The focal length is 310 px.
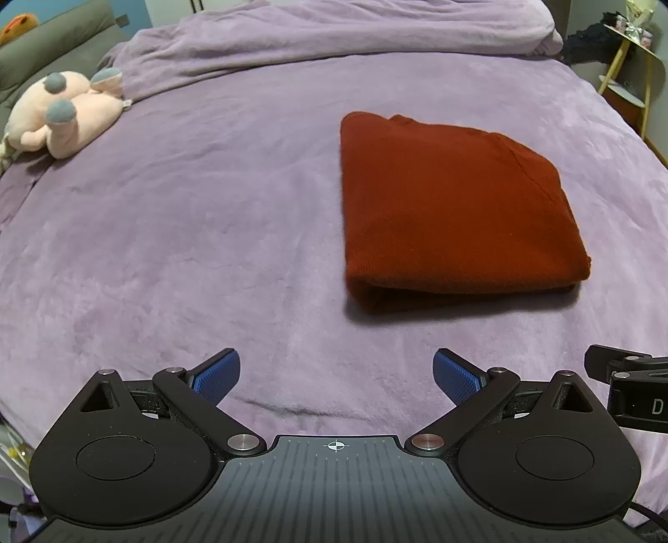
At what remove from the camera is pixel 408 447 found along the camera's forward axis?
60mm

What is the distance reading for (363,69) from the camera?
0.565 meters

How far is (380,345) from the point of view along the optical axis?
0.767 feet

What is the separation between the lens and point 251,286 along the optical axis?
0.920 ft

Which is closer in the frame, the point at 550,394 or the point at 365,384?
the point at 550,394

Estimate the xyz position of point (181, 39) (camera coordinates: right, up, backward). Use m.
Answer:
(-0.482, 0.738, -0.674)

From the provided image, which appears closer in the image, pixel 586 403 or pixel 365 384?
pixel 586 403

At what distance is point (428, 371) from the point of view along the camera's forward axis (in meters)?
0.216

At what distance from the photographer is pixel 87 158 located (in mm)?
537

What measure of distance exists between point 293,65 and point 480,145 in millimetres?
561

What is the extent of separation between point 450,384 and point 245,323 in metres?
0.190

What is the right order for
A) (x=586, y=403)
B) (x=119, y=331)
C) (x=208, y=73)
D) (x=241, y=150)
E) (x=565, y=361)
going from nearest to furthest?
(x=586, y=403), (x=565, y=361), (x=119, y=331), (x=241, y=150), (x=208, y=73)

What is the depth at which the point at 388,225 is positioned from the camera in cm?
23.0

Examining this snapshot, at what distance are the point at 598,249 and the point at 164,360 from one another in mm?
464

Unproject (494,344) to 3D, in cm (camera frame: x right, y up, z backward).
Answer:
(12.6, -5.4, -22.0)

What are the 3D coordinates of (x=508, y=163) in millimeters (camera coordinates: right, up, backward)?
(172, 111, -262)

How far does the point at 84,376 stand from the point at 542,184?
50.4 centimetres

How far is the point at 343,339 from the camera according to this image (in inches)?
9.47

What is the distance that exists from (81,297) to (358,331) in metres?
0.339

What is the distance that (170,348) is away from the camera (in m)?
0.254

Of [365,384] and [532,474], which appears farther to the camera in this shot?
[365,384]

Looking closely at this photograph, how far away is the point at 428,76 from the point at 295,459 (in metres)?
0.678

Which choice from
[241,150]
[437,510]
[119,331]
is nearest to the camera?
[437,510]
